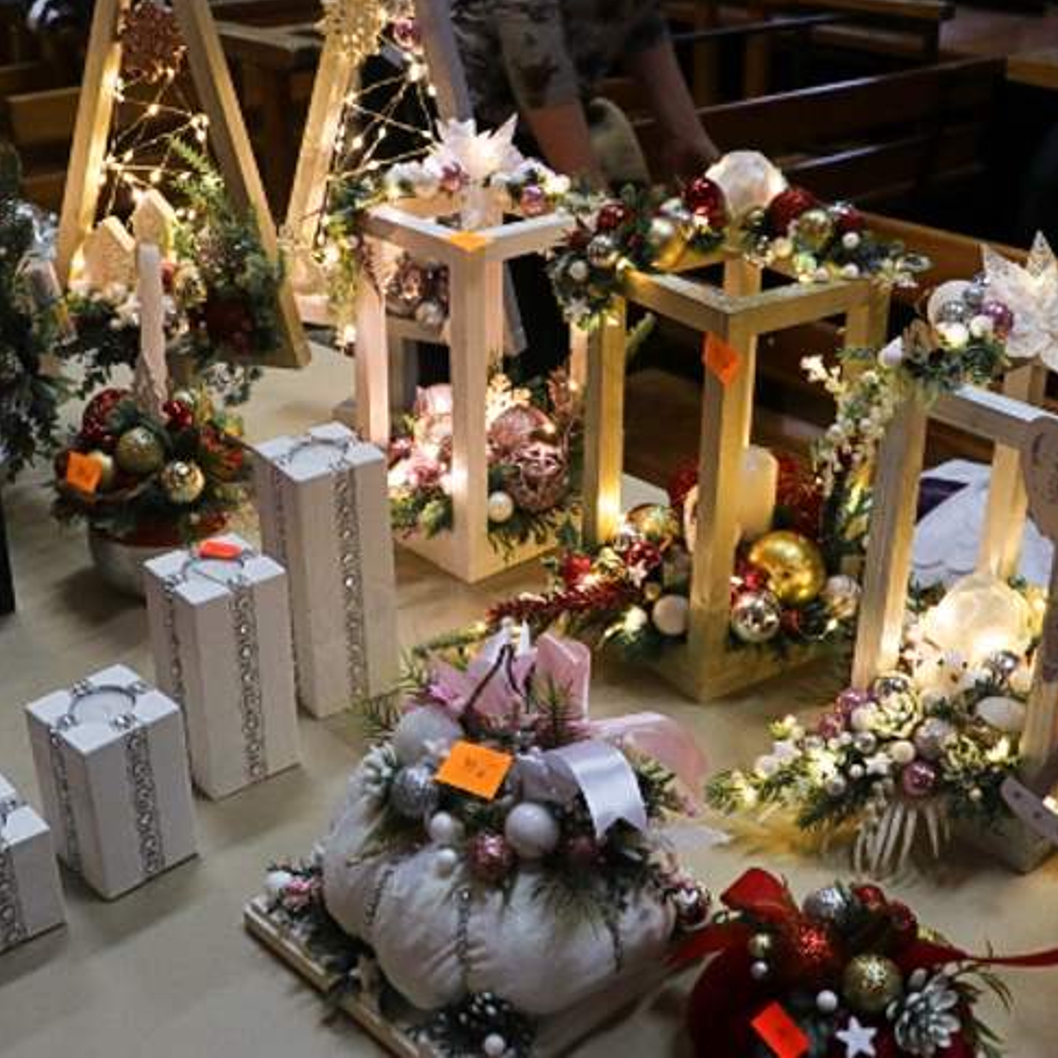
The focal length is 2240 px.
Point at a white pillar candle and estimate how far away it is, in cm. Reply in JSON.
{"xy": [151, 312], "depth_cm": 179.9}
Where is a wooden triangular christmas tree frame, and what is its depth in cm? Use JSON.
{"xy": [203, 66], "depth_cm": 188.6}
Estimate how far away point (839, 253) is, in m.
1.561
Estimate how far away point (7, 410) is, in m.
1.860
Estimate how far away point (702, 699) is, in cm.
163.3
